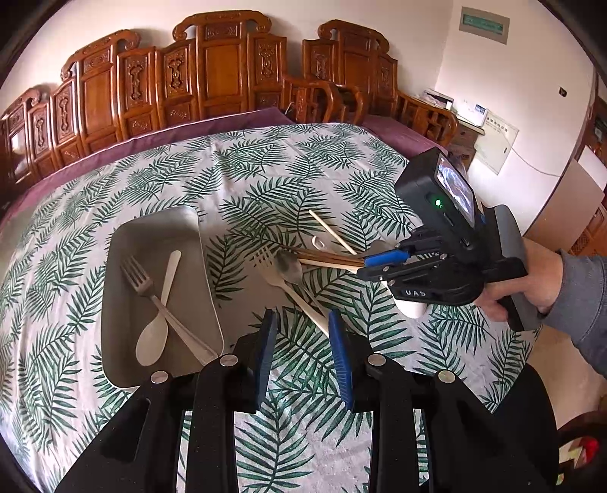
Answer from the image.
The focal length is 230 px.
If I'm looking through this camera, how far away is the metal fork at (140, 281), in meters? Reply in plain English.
The camera sees the metal fork at (140, 281) at a depth of 0.242 meters.
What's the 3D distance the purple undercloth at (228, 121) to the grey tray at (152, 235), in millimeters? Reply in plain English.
The segment joining the purple undercloth at (228, 121) and the grey tray at (152, 235) has a length of 916 millimeters.
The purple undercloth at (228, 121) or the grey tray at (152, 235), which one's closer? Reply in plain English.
The nearer to the camera, of the grey tray at (152, 235) and the purple undercloth at (228, 121), is the grey tray.
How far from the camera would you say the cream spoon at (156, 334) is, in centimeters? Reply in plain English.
The z-distance from the camera to the cream spoon at (156, 334) is 19.8 centimeters.
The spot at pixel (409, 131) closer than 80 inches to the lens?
Yes.
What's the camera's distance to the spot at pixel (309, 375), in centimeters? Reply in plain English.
The camera is separated from the spot at pixel (309, 375) by 20.8 centimeters.
